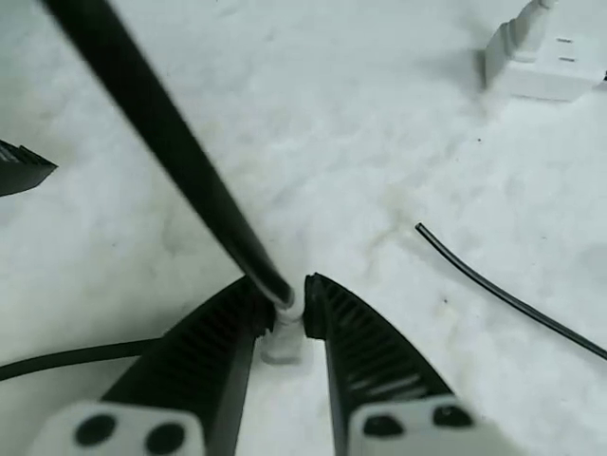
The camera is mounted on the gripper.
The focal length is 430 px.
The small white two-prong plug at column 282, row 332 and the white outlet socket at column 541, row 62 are 6.8 inches apart.
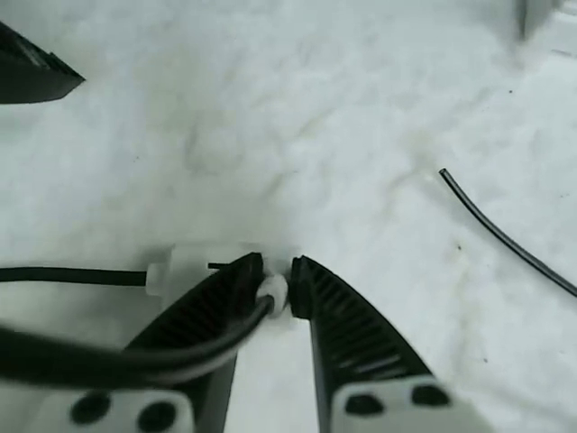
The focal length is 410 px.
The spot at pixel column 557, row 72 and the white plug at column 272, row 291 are 6.2 inches apart.
